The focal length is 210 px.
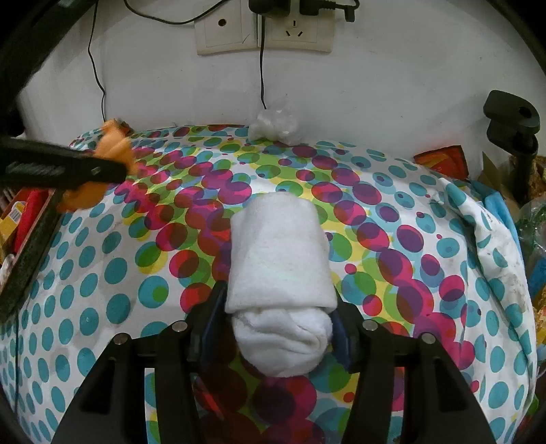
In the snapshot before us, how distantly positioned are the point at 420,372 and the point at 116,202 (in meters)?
0.270

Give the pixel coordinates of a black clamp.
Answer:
(512, 115)

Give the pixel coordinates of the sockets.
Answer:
(278, 37)

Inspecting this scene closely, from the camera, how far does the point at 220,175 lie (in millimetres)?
197

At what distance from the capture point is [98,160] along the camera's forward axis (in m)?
0.099

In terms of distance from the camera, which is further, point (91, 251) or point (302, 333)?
point (91, 251)

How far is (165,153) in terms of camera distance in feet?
0.773

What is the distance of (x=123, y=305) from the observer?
0.374 feet

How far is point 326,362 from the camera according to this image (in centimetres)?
9.6

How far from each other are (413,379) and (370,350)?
23 millimetres

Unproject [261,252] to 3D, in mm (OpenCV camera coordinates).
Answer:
(-5, 9, 89)

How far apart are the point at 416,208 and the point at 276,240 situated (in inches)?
6.26

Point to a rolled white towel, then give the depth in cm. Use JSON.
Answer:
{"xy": [278, 252], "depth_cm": 8.8}

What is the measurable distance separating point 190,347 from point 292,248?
5.9cm

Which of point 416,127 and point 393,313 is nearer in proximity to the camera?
point 393,313

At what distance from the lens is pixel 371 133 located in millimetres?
221

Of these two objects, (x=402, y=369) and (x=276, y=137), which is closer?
(x=402, y=369)

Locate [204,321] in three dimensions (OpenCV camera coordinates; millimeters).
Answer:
(-28, 37, 78)

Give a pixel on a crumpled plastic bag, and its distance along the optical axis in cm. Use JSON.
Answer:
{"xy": [273, 126], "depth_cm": 21.5}

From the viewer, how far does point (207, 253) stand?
0.142 m

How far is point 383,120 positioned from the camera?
0.203 m
